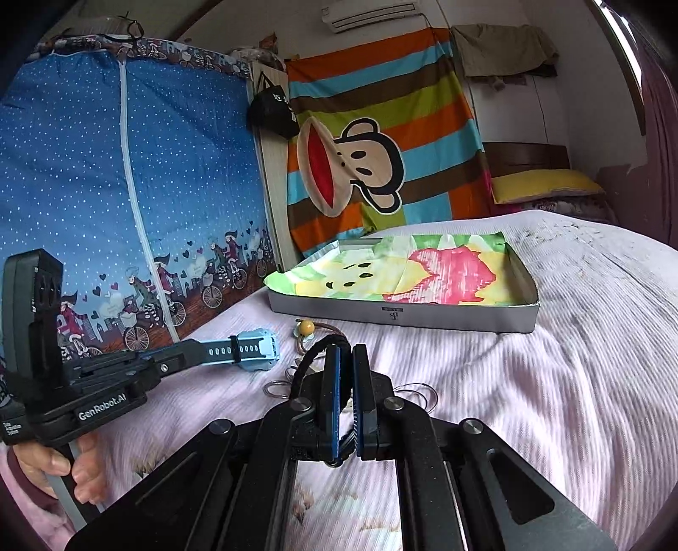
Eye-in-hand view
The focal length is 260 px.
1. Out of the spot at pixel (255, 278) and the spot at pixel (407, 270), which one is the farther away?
The spot at pixel (255, 278).
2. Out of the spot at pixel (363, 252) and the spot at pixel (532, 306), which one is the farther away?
The spot at pixel (363, 252).
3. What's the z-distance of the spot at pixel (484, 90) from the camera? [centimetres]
120.4 centimetres.
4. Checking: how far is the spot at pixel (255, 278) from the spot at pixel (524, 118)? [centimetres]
199.3 centimetres.
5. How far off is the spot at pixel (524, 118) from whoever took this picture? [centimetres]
115.0 centimetres.
